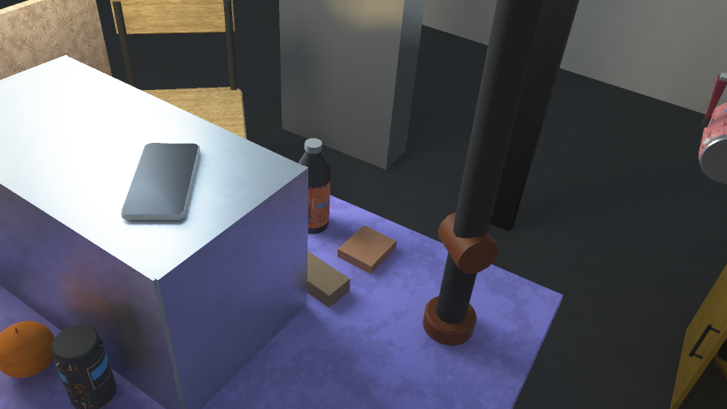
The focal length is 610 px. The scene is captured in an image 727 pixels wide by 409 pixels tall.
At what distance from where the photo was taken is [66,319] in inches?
35.70

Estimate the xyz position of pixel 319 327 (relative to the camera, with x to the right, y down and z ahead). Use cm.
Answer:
(-7.1, 19.9, 98.8)

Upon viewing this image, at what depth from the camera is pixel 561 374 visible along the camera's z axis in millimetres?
2034

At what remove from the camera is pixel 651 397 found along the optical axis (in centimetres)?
198.8

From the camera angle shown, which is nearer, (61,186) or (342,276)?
(61,186)

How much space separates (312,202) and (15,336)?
1.660ft

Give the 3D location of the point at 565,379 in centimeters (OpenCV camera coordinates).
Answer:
(66.6, 57.8, 201.9)

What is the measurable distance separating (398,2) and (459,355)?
1737mm

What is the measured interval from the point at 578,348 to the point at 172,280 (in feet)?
5.824

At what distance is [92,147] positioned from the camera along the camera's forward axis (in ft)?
2.788

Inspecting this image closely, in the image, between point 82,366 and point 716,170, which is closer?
point 82,366

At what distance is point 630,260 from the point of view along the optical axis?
8.178 ft

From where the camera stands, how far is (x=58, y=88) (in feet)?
3.166

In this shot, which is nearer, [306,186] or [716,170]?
[306,186]

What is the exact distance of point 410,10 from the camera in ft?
8.008

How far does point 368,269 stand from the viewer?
1083mm

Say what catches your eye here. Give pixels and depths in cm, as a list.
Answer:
- bottle (317, 186): 108.9 cm
- jar (83, 368): 78.4 cm
- box (367, 249): 110.7 cm
- phone (161, 182): 78.7 cm

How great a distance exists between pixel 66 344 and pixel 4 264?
24.7 centimetres
